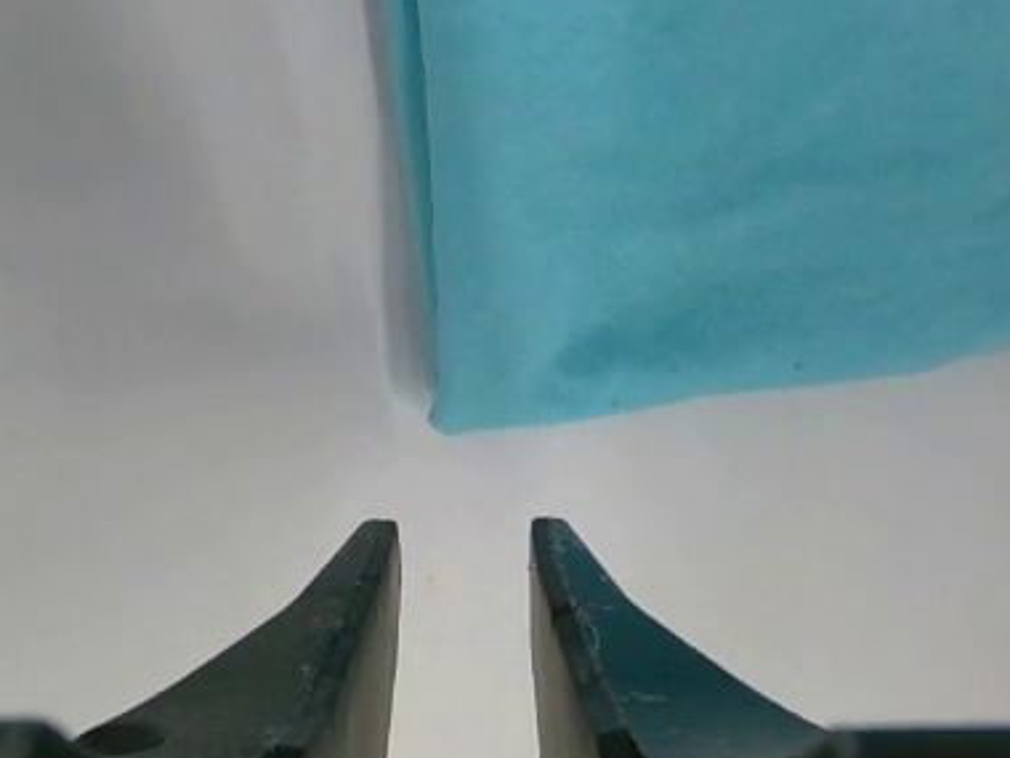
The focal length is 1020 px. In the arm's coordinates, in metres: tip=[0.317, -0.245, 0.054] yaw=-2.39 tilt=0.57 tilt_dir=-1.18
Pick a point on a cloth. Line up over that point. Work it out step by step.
Cloth: at (809, 81)
Spot straight below the gripper: (404, 446)
Gap right in the image ≈ 0.066 m
Gap up in the image ≈ 0.064 m
Image right, in the arm's axes = (cos(yaw), sin(yaw)) = (cos(-2.39), sin(-2.39)) = (-0.731, -0.683)
Image up, in the arm's axes = (-sin(yaw), cos(yaw)) = (0.683, -0.731)
Move = gap right × image right + gap up × image up = 0.066 × (-0.731, -0.683) + 0.064 × (0.683, -0.731) = (-0.005, -0.092) m
Target = tip + move = (0.317, -0.245) + (-0.005, -0.092) = (0.312, -0.337) m
Distance to move = √((-0.005)² + (-0.092)²) = 0.092 m
Lined up to begin with (within 0.02 m)? 0.092 ≥ 0.02, so no
